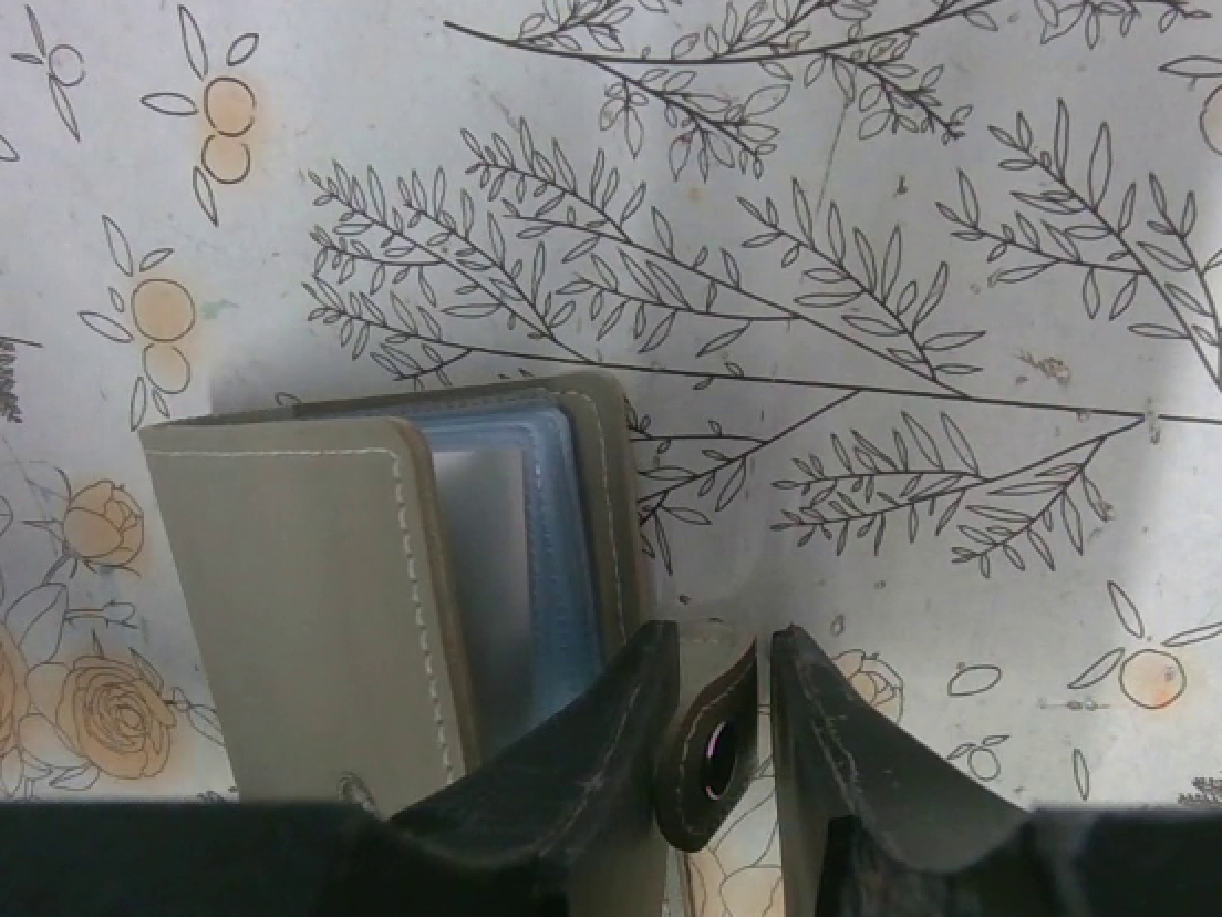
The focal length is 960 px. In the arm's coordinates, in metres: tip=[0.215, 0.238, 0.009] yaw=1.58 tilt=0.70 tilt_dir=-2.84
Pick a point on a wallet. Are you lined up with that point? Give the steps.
Wallet: at (404, 532)
Going straight down, the gripper lands at: (723, 648)
Offset right in the picture ≈ -0.036 m
Offset up in the picture ≈ 0.023 m
Picture right, in the arm's axes = (cos(yaw), sin(yaw)) = (cos(1.58), sin(1.58)) = (-0.009, 1.000)
Picture up, in the arm's axes = (-sin(yaw), cos(yaw)) = (-1.000, -0.009)
Move = offset right × picture right + offset up × picture up = -0.036 × (-0.009, 1.000) + 0.023 × (-1.000, -0.009) = (-0.023, -0.036) m
Goal = tip + move = (0.215, 0.238) + (-0.023, -0.036) = (0.192, 0.202) m
Length of the move = √((-0.023)² + (-0.036)²) = 0.043 m
Lined up (within 0.02 m)? 0.043 ≥ 0.02, so no
